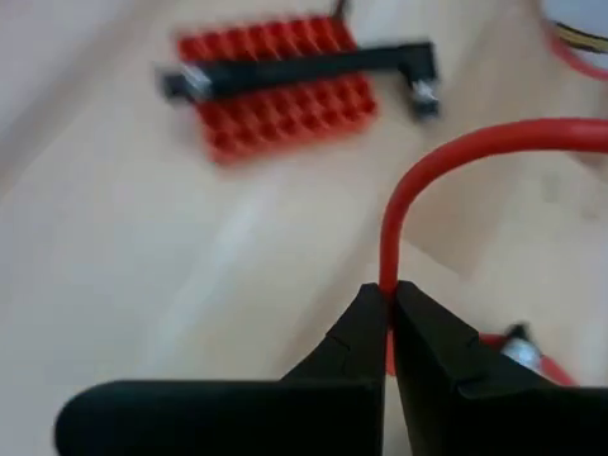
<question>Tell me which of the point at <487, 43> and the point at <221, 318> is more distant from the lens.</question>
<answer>The point at <487, 43>.</answer>
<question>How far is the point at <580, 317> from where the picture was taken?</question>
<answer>Approximately 6.7 in.</answer>
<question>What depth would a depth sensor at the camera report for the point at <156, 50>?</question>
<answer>Approximately 6.1 in.</answer>
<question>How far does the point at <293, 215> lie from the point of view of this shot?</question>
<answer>Approximately 6.1 in.</answer>
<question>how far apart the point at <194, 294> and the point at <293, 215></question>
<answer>Approximately 1.7 in.</answer>
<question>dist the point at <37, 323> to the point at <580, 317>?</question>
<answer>Approximately 8.2 in.</answer>
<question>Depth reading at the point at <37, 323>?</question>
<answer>Approximately 5.2 in.</answer>
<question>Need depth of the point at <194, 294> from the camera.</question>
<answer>Approximately 5.6 in.</answer>
